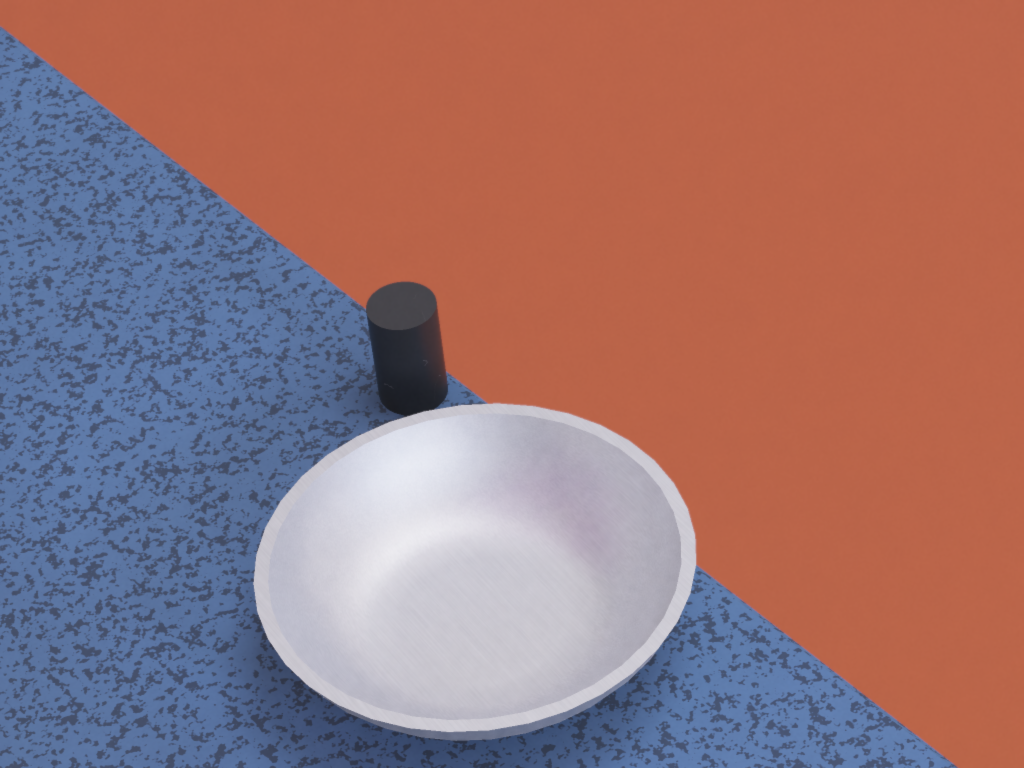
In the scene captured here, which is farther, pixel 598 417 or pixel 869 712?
pixel 598 417

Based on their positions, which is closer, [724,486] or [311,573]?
[311,573]

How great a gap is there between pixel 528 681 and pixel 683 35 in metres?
1.182

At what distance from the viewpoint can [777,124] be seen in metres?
1.750

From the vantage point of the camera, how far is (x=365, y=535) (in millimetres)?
689

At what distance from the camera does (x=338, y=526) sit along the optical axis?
2.251ft

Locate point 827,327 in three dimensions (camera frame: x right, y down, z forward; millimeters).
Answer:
(160, -29, 1632)

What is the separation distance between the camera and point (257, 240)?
77.4cm

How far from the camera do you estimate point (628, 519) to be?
0.681 metres

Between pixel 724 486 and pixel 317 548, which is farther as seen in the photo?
pixel 724 486

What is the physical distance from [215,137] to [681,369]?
32.4 centimetres

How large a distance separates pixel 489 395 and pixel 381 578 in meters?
0.932

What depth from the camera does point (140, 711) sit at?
2.199ft

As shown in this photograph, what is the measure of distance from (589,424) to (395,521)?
1.84 inches

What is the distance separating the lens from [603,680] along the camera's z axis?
636 mm

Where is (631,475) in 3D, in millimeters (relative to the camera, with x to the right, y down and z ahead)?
(25, 19, 681)

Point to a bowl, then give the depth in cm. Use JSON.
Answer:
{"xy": [475, 570], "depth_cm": 68.6}

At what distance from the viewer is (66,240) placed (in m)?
0.780
